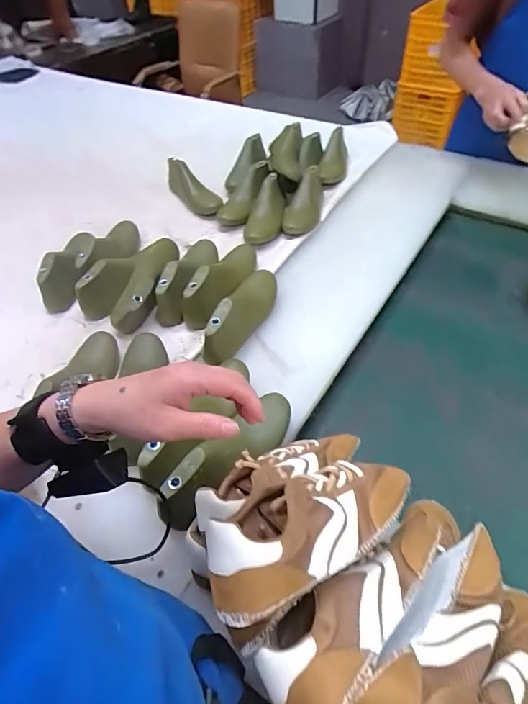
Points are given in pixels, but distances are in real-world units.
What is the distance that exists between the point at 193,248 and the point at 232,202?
0.17m

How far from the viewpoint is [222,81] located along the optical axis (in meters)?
1.96

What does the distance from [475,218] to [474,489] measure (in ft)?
2.47

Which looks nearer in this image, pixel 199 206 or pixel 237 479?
pixel 237 479

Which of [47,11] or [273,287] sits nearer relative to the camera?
[273,287]

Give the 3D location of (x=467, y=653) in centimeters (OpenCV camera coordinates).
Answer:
(16.6, 24.6, 33.3)

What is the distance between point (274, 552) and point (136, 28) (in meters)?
2.41

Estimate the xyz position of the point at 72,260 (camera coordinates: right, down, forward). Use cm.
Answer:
(-38.2, -18.3, 81.4)

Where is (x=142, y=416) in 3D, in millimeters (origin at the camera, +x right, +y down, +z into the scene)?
(-86, 46, 290)

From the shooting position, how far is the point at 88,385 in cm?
32.0

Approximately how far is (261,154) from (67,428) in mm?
1022

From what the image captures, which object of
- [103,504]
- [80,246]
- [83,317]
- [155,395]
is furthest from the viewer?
[80,246]

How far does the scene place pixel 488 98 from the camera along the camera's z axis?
0.97m

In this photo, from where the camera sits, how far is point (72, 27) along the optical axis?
6.207 ft

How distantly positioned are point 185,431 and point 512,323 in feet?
2.49

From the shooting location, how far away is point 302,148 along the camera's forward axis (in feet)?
3.66

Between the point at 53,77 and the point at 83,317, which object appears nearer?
the point at 83,317

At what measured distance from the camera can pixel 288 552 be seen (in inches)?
13.21

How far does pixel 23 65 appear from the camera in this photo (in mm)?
1636

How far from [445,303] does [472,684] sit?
26.44 inches

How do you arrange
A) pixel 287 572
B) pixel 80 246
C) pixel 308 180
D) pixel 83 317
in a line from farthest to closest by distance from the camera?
1. pixel 308 180
2. pixel 80 246
3. pixel 83 317
4. pixel 287 572

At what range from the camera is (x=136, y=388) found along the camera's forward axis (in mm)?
300

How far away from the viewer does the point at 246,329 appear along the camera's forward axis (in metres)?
0.75
